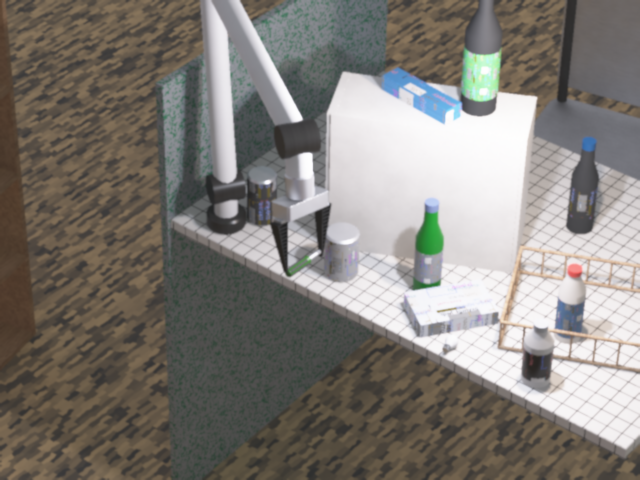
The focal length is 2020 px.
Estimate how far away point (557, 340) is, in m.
4.161
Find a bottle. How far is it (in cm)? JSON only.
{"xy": [570, 304], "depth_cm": 409.0}
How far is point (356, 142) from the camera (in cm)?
421.9
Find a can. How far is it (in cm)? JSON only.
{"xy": [341, 252], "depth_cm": 425.1}
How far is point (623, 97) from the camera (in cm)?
550.2
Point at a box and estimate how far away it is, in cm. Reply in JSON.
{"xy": [450, 308], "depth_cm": 418.4}
